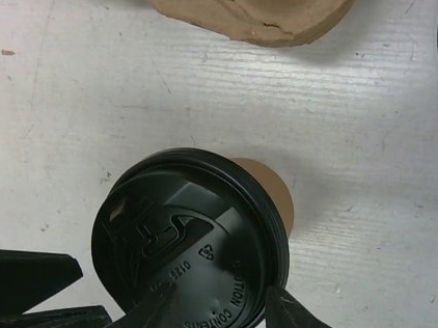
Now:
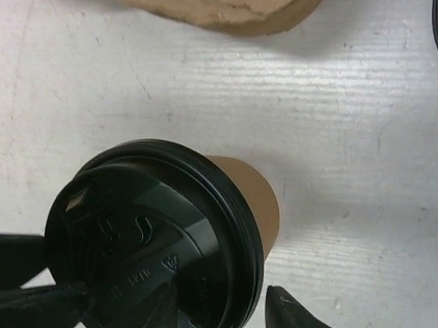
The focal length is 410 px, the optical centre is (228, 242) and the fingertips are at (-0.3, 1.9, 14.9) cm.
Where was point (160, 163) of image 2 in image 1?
[194, 166]
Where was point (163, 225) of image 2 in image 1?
[195, 222]
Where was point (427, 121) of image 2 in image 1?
[427, 128]
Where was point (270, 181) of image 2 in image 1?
[282, 176]
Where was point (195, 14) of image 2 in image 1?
[231, 30]
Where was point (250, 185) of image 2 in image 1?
[270, 183]
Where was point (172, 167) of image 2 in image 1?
[206, 172]
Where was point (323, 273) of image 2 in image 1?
[326, 261]
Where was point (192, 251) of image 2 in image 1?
[225, 241]
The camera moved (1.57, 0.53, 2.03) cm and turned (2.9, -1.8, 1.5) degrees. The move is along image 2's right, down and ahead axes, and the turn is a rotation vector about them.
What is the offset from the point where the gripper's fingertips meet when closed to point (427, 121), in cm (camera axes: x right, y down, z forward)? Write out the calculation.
Same point in image 1: (427, 128)
Lens distortion: small
Corrected for the turn = (427, 128) rotated by (-2.9, 1.8, -1.5) degrees = (438, 143)
Parallax in y = 143 − 121 = 22 px
Pixels from centre = 143 − 242 = -99 px
Depth = (focal length × move down − pixels from centre × move ahead) ÷ parallax = (410 × 0.53 − (-99) × 2.03) ÷ 22 = (217.3 − (-200.97)) ÷ 22 = 418.27 ÷ 22 = 19.0 cm
Right of the camera = (x − centre x) × depth ÷ focal length = (427 − 228) × 19.0 ÷ 410 = 9.2 cm
Down from the camera = (y − centre y) × depth ÷ focal length = (121 − 242) × 19.0 ÷ 410 = -5.6 cm
From the fingertips = (right, down, depth) − fingertips = (9.2, -5.6, 19.0) − (-0.3, 1.9, 14.9) = (9.5, -7.5, 4.1) cm
Would closing now pinch that exact spot? no
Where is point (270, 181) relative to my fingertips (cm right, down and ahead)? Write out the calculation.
Same point in image 1: (282, 176)
Lens distortion: small
Corrected for the turn = (282, 176) rotated by (-2.9, 1.8, -1.5) degrees = (293, 195)
Parallax in x = 293 − 270 = 23 px
Pixels from centre = 293 − 228 = 65 px
Depth = (focal length × move right − pixels from centre × move ahead) ÷ parallax = (410 × 1.57 − 65 × 2.03) ÷ 23 = (643.7 − 131.95) ÷ 23 = 511.75 ÷ 23 = 22.2 cm
Right of the camera = (x − centre x) × depth ÷ focal length = (270 − 228) × 22.2 ÷ 410 = 2.3 cm
Down from the camera = (y − centre y) × depth ÷ focal length = (181 − 242) × 22.2 ÷ 410 = -3.3 cm
From the fingertips = (right, down, depth) − fingertips = (2.3, -3.3, 22.2) − (-0.3, 1.9, 14.9) = (2.6, -5.2, 7.3) cm
Would closing now pinch that exact spot? no
